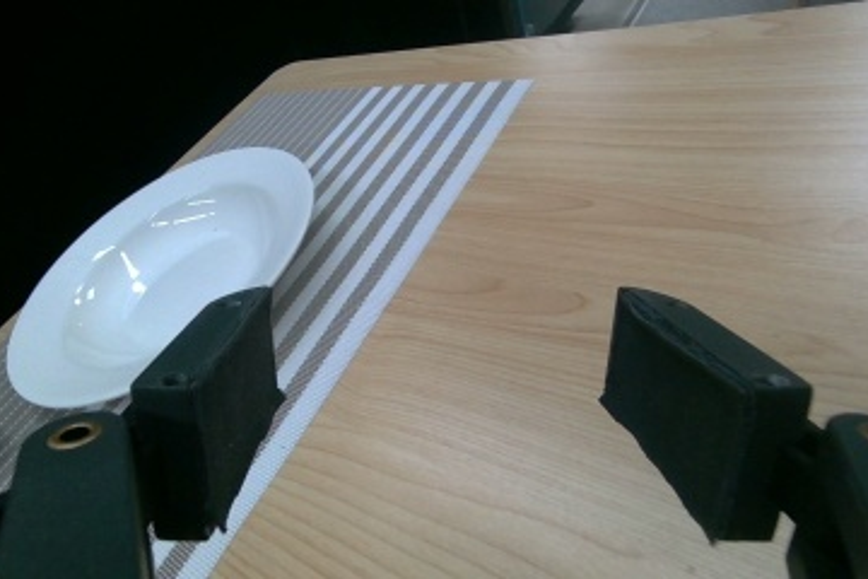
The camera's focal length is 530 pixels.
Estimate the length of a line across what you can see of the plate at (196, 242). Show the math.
Physical size ~ 20.6 cm
Edges: (10, 382), (302, 164)
Size in the image = sqrt((302 - 10)**2 + (382 - 164)**2) = 364 px
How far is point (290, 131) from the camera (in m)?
0.459
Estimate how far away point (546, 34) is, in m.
1.656
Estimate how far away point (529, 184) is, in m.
0.299
